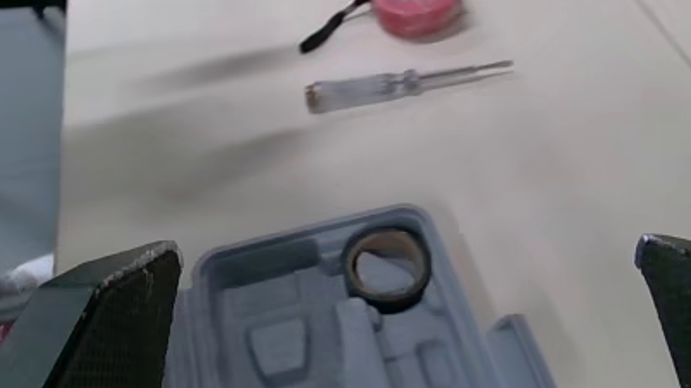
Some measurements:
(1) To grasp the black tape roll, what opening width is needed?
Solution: 42 mm
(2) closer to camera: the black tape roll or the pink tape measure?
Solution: the black tape roll
